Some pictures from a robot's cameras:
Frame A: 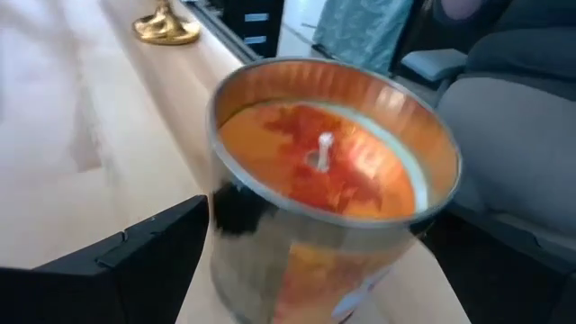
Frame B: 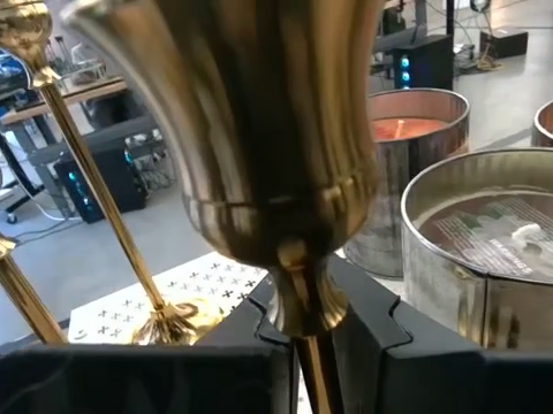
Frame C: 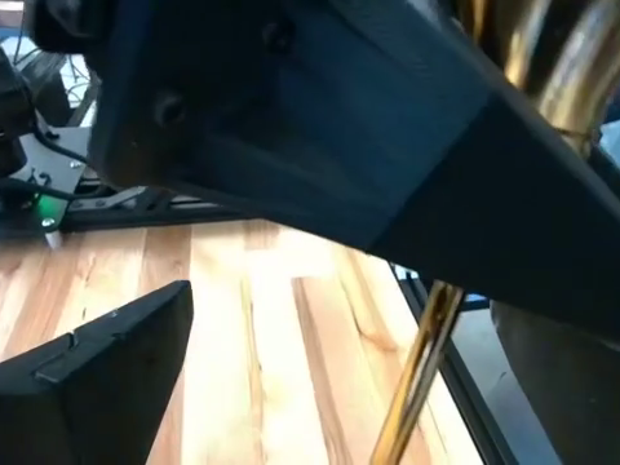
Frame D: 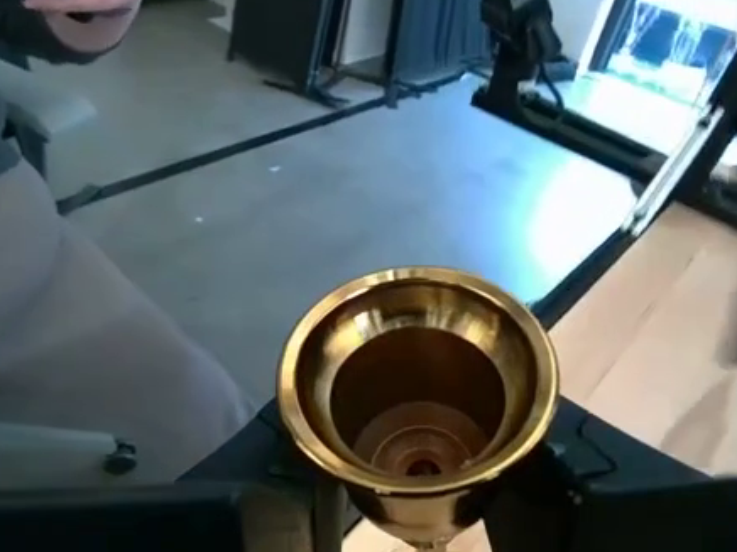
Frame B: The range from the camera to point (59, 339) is 114 mm.
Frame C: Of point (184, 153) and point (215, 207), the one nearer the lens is point (184, 153).
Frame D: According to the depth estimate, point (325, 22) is 2594 mm from the camera.
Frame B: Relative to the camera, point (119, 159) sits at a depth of 2559 mm.
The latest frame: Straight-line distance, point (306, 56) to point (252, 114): 459 mm.
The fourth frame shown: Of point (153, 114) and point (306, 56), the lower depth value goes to point (153, 114).
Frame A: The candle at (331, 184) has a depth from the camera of 110 mm.
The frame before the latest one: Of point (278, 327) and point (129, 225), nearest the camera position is point (278, 327).
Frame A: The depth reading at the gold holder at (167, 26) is 293 mm.
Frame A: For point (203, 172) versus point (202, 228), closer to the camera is point (202, 228).
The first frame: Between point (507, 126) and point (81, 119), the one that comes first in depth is point (81, 119).
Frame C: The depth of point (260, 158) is 63 mm.
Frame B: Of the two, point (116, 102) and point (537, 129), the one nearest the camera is point (537, 129).
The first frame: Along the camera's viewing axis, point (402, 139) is 112 mm out.
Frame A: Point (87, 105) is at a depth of 207 mm.
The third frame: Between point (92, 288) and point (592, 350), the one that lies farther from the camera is point (92, 288).
